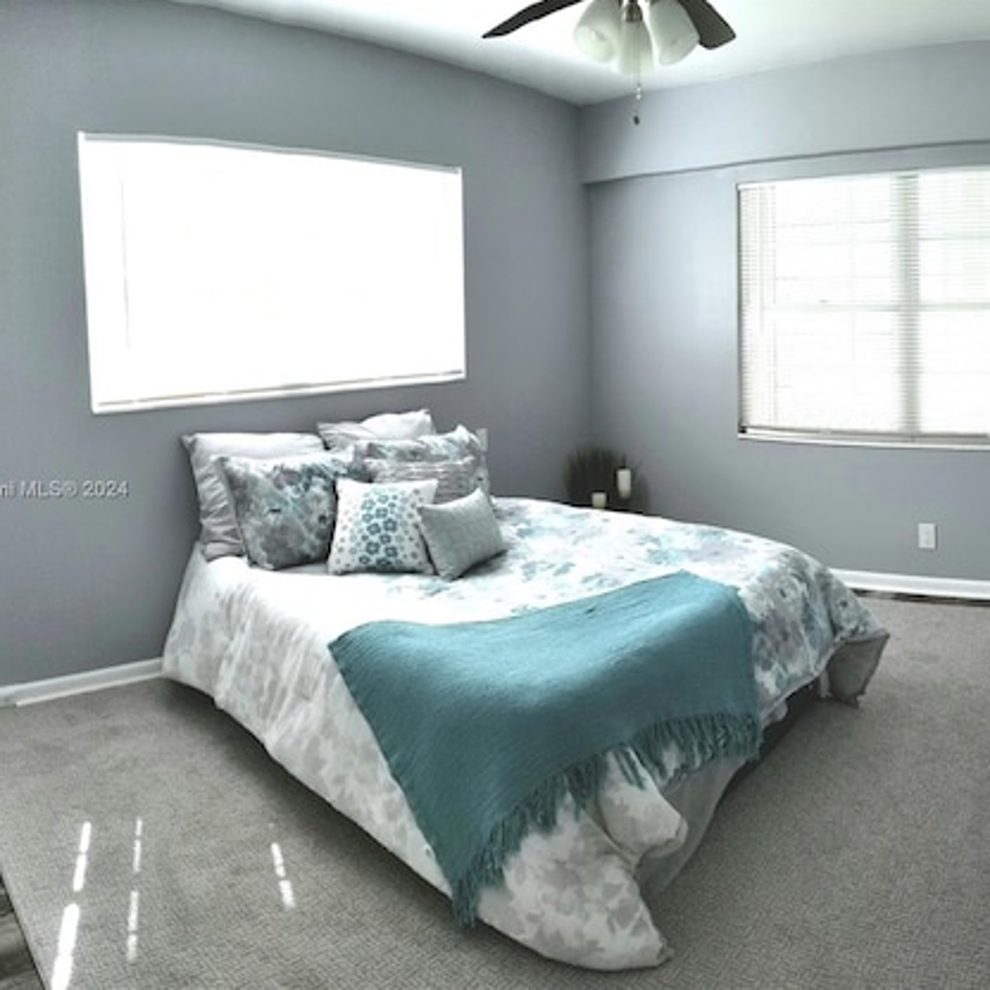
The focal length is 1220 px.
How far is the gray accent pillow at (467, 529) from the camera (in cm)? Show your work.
Opposite edges: (434, 503), (457, 578)
Physical size ≈ 25.7 cm
Size in pixels = sqrt((457 - 434)^2 + (578 - 503)^2) = 78 px
Depth = focal length * physical size / size in pixels = 1220 * 25.7 / 78 = 402.0 cm
